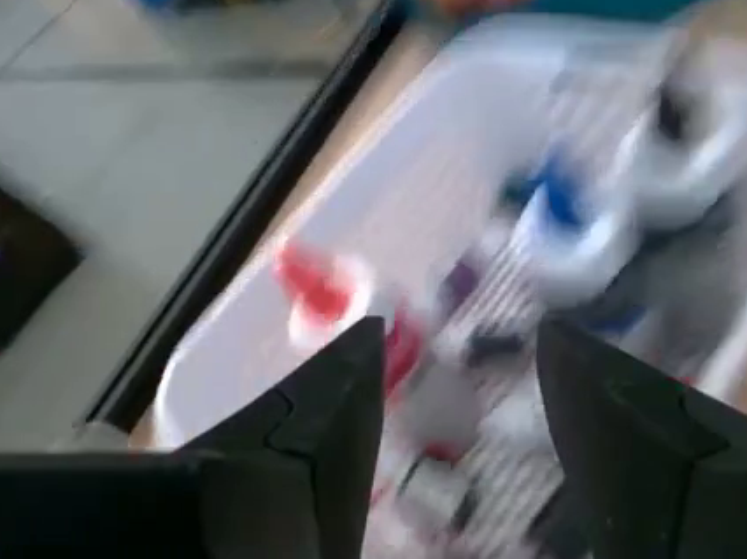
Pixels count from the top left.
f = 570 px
**Question:** Work out how far left or right the basket located at (372, 226) is from the claw. Report lengths in millimetres.
**Answer:** left: 27

**Question:** How far should the end effector advance along its axis to be level with the basket located at (372, 226), in millimetres?
**Answer:** 127

